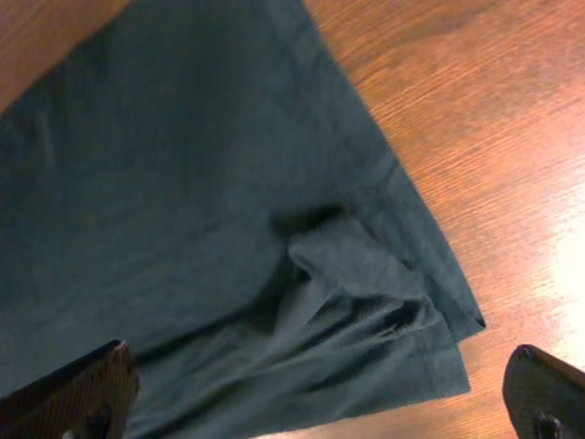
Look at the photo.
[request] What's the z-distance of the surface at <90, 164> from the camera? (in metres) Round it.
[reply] Roughly 0.34 meters from the viewpoint.
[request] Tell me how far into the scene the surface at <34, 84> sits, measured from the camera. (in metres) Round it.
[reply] Roughly 0.34 meters from the viewpoint.
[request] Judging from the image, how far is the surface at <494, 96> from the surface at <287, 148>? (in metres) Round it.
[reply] My estimate is 0.14 meters.
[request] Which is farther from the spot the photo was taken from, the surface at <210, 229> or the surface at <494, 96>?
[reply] The surface at <210, 229> sits farther back.
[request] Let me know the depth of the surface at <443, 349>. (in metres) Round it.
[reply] 0.29 meters from the camera.
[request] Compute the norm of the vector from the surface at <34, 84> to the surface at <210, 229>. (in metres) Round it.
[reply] I'd say 0.19 meters.
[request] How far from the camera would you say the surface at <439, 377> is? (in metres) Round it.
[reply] The surface at <439, 377> sits about 0.29 meters away.
